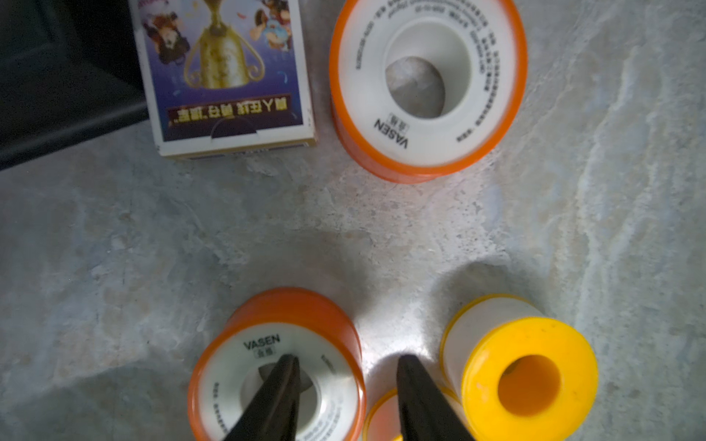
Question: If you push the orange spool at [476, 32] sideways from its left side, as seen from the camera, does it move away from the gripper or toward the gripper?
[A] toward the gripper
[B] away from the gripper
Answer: B

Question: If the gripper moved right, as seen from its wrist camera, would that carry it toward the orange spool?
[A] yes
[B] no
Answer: A

